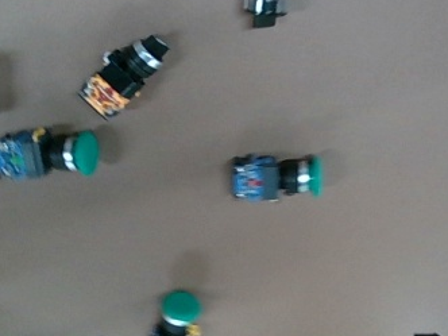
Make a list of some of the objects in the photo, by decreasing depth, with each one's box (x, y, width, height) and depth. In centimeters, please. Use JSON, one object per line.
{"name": "black plastic part", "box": [278, 159, 22, 37], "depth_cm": 47.0}
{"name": "black plastic part", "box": [43, 134, 35, 37], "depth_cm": 43.7}
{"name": "black plastic part", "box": [23, 132, 28, 46], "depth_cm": 43.3}
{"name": "black plastic part", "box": [252, 13, 25, 15], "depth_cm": 41.8}
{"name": "black plastic part", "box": [99, 35, 70, 64], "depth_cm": 41.8}

